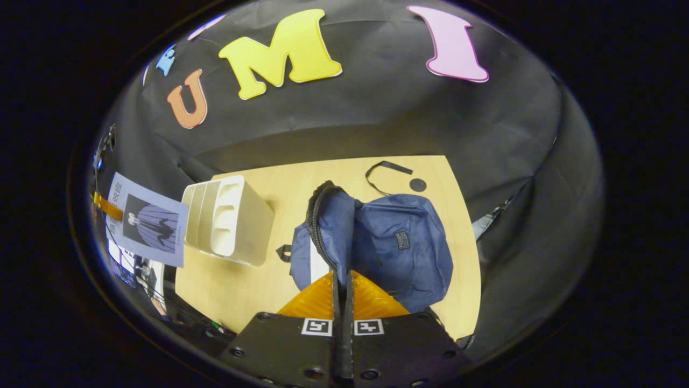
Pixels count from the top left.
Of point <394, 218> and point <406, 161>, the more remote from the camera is point <406, 161>.
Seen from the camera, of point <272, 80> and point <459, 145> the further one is point <459, 145>.
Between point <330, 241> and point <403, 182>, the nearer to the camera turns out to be point <330, 241>.
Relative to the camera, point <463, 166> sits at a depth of 54.8 cm.
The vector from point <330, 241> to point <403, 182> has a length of 43.7 cm.
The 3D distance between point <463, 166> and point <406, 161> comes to 24.0 cm.
